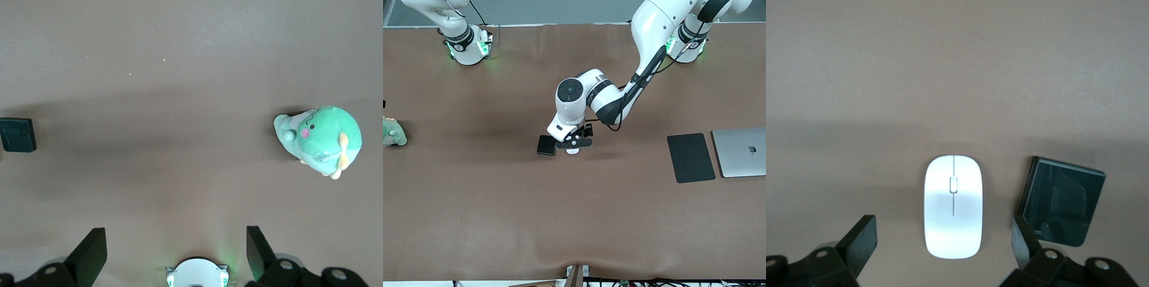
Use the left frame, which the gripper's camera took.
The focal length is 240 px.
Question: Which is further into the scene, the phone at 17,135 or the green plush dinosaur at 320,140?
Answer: phone

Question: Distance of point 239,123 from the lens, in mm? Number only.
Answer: 568

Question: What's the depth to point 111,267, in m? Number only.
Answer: 0.732

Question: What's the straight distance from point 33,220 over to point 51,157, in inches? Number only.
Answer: 8.6

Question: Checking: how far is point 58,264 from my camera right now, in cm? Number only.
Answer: 10.8

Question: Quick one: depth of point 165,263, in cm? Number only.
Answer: 72.2

